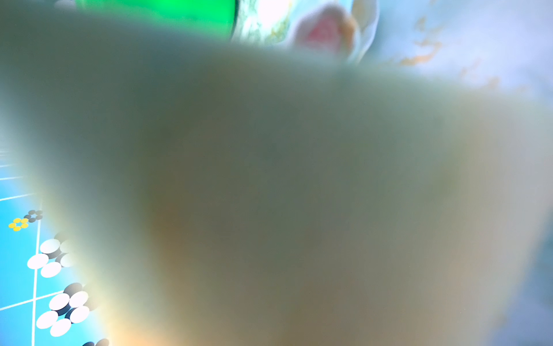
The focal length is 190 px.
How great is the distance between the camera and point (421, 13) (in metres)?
0.063

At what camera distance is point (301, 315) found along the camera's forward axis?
0.065 m

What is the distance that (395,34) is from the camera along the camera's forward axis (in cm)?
6.9

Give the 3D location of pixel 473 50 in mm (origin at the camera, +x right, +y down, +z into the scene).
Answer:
(53, -32, 55)

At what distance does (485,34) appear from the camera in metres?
0.053

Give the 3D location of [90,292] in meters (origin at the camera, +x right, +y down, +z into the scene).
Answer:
(-0.058, 0.034, 0.057)

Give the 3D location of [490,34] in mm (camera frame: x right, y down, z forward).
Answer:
(55, -34, 52)

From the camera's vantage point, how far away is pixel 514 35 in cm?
4.9

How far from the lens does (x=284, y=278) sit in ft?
0.213

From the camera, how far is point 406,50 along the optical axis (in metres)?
0.067

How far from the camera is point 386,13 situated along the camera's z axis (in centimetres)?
6.9

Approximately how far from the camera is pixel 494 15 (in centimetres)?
5.1
